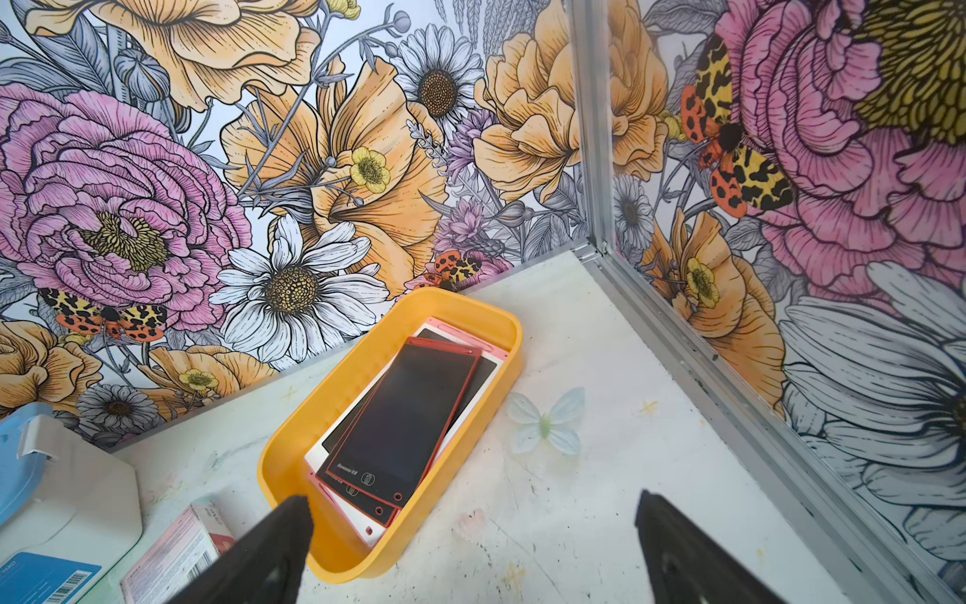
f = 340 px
Give me the side offset to the storage box at (340, 558), measured from the fingertips. Use centimeters. Reply in plain English.

Looks like 14.4 centimeters left.

How far is the storage box at (340, 558) in front of your fingers, counting only the gripper's forward direction, in centimeters? Reply in plain English.

Close to 15.1 centimeters.

